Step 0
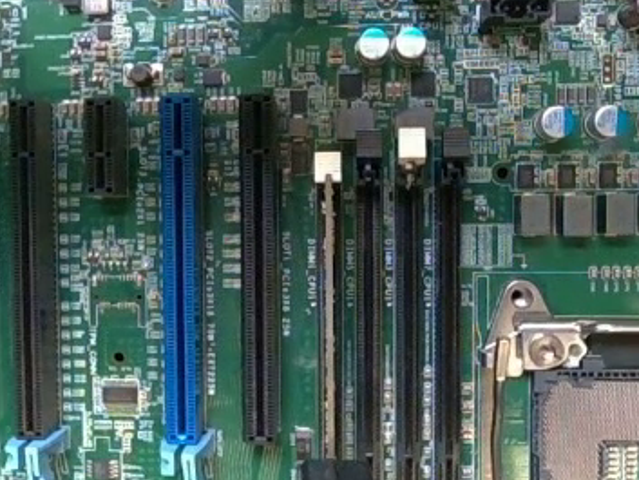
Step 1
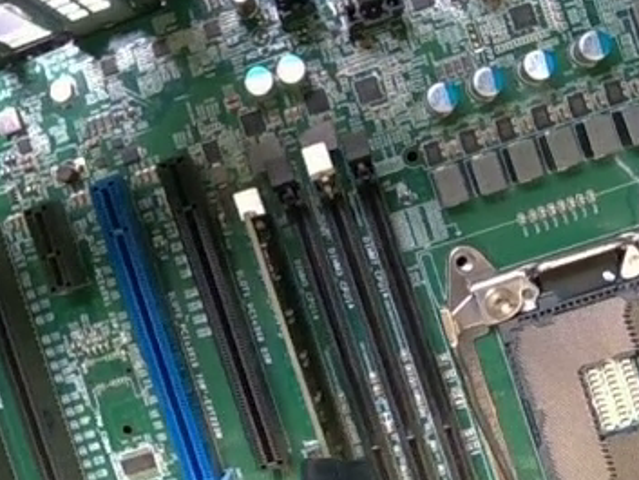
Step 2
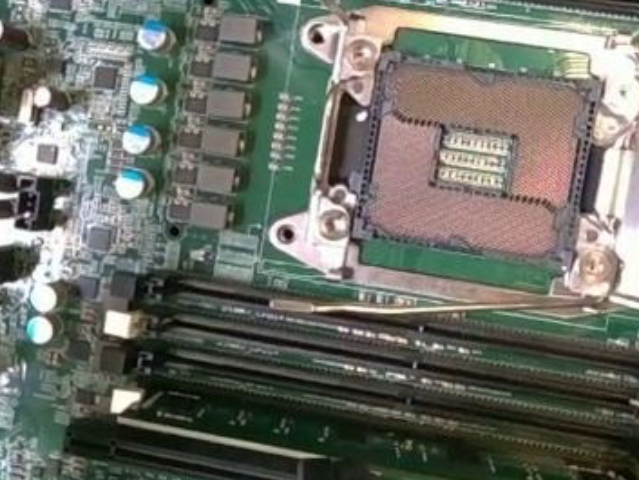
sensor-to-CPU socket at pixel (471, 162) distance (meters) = 0.197
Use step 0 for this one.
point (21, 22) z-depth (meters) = 0.188
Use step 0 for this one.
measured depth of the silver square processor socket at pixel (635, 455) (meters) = 0.188
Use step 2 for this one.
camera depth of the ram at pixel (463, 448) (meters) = 0.197
